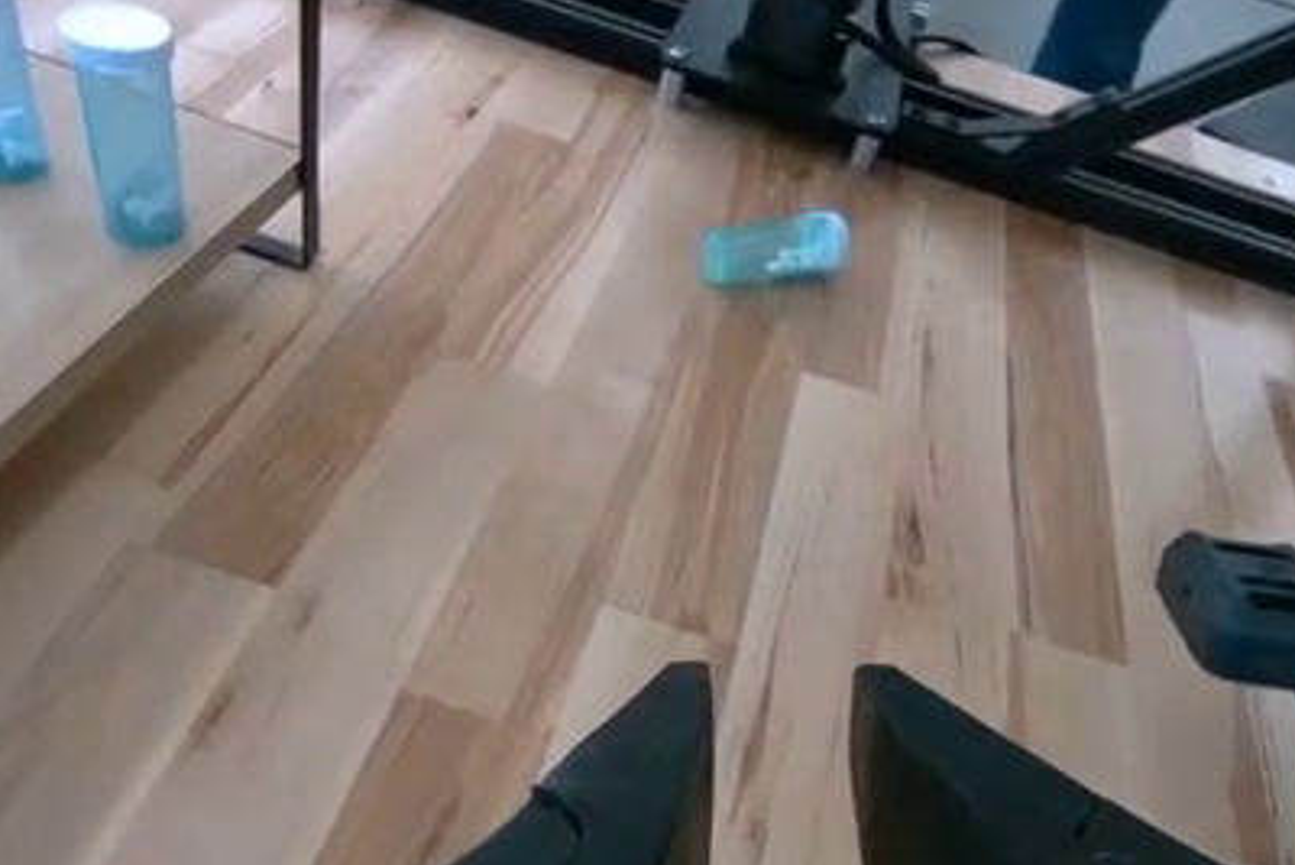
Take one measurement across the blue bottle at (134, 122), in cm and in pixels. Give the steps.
Actual span ≈ 2.2 cm
Edge pixels: (90, 133), (175, 113)
Apparent span = √((175 - 90)² + (133 - 113)²) = 87 px
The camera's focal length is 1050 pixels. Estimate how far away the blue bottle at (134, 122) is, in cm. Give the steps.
Depth = focal length × actual span / apparent span = 1050 × 2.2 / 87 = 26.6 cm
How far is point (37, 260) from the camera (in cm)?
29.5
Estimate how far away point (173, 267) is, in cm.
30.7
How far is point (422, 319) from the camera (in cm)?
38.6
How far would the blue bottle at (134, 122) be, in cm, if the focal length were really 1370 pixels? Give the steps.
Depth = focal length × actual span / apparent span = 1370 × 2.2 / 87 = 34.6 cm
